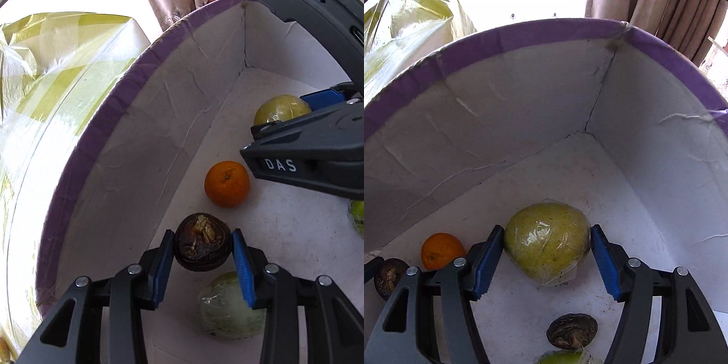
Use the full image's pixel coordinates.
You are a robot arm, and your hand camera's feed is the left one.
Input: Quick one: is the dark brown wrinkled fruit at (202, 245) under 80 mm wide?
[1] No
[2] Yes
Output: 2
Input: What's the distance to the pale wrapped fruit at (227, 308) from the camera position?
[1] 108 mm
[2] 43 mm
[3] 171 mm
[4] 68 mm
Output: 1
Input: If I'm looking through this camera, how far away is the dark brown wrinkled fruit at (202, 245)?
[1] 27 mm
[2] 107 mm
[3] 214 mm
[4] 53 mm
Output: 2
